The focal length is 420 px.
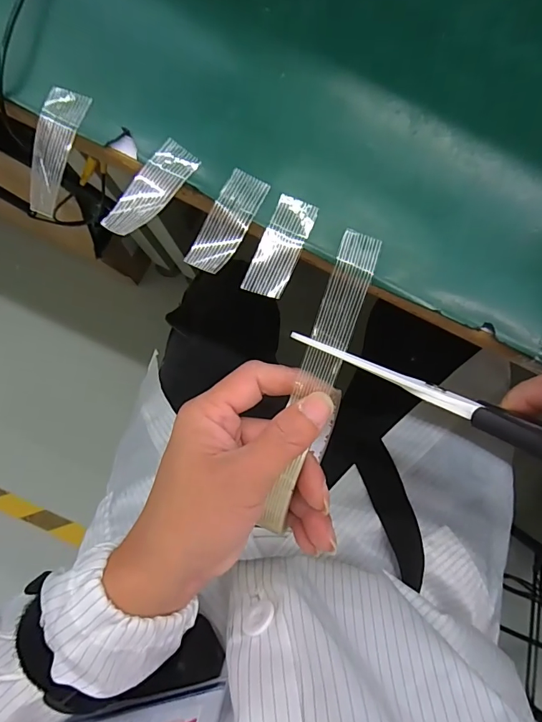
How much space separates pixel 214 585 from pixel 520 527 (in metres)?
0.798

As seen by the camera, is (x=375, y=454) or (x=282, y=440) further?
(x=375, y=454)

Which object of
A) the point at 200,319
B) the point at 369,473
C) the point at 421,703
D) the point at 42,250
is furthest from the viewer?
the point at 42,250

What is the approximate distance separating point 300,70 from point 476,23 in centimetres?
9.5

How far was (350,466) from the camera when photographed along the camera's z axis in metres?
0.368

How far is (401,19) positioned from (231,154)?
11.5 cm

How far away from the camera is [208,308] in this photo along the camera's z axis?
0.467m

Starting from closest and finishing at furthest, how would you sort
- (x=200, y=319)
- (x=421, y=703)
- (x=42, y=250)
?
(x=421, y=703), (x=200, y=319), (x=42, y=250)

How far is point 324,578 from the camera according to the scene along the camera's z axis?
258 mm

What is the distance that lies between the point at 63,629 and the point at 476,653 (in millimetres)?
244

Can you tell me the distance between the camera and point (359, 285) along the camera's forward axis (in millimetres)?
211

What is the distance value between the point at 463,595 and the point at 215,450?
255 millimetres

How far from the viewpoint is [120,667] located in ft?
0.645

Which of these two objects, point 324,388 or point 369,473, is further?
point 369,473

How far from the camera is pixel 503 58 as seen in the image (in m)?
0.217

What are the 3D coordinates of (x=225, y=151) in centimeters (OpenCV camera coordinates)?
(-2.3, -10.6, 21.4)

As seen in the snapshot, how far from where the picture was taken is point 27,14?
209mm

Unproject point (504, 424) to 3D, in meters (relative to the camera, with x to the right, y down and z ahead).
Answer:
(0.095, 0.026, 0.168)

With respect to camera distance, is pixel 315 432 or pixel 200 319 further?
pixel 200 319

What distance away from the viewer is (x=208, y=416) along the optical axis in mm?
216

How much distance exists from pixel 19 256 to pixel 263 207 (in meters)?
0.920

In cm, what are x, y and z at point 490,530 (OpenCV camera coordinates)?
(19.5, 15.1, 36.3)

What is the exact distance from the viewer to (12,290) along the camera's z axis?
3.239 ft
